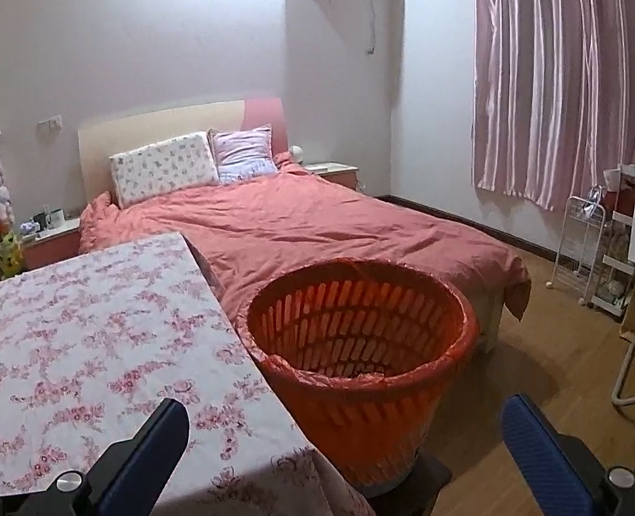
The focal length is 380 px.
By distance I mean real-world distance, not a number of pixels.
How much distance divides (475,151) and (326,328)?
7.981 feet

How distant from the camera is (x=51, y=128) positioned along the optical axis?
1894mm

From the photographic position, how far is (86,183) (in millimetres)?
2059

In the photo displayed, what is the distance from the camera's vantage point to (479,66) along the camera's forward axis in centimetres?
227.1

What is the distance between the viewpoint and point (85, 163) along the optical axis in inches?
79.90

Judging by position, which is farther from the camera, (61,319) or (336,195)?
(336,195)

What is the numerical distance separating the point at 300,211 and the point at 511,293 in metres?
0.968

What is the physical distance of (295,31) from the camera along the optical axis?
2557mm

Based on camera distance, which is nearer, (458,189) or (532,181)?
(532,181)

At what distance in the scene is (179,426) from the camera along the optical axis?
101 millimetres

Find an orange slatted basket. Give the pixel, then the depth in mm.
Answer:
(357,348), 578 mm

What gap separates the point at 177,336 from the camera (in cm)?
37.2

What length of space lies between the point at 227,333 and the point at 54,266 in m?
0.457

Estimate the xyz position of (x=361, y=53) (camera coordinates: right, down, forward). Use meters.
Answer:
(0.338, -1.760, 2.895)

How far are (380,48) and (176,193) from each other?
217.3 centimetres

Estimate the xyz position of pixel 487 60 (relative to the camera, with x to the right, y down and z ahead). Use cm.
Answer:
(116.4, -143.5, 224.4)

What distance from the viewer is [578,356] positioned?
1.299m

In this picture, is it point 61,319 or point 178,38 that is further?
point 178,38

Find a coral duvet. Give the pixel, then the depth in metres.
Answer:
[299,238], 1.382 metres
